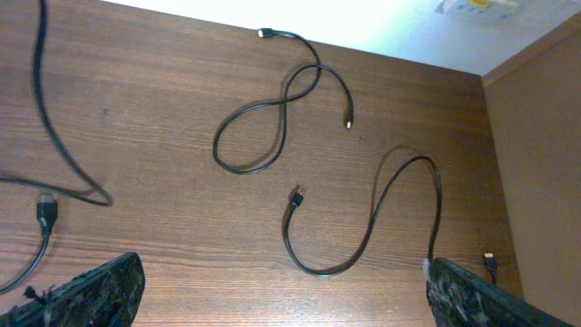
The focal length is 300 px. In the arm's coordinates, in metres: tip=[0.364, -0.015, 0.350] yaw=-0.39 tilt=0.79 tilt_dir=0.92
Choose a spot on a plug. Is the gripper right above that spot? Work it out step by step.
Plug: at (47, 207)
Going straight down, the gripper lands at: (225, 264)
Gap right in the image ≈ -0.235 m
Gap up in the image ≈ 0.067 m
Image right, in the arm's axes = (cos(yaw), sin(yaw)) = (cos(-0.39), sin(-0.39)) = (0.925, -0.380)
Image up, in the arm's axes = (-sin(yaw), cos(yaw)) = (0.380, 0.925)
Move = gap right × image right + gap up × image up = -0.235 × (0.925, -0.380) + 0.067 × (0.380, 0.925) = (-0.192, 0.151) m
Goal = tip + move = (0.364, -0.015) + (-0.192, 0.151) = (0.172, 0.136) m
Length of the move = √((-0.192)² + 0.151²) = 0.244 m
Lined up (within 0.02 m)? 0.244 ≥ 0.02, so no
